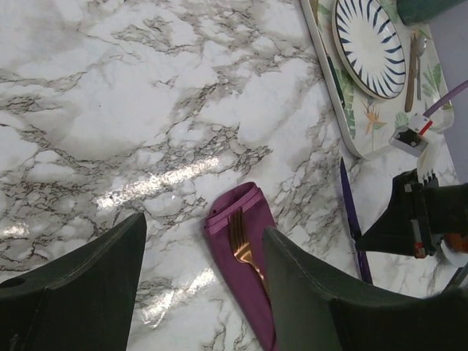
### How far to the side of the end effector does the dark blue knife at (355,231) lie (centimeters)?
20.8 centimeters right

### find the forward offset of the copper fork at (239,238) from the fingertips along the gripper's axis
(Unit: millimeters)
about 97 millimeters

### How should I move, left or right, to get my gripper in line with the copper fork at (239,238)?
right

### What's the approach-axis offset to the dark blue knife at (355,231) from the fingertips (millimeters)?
about 165 millimeters

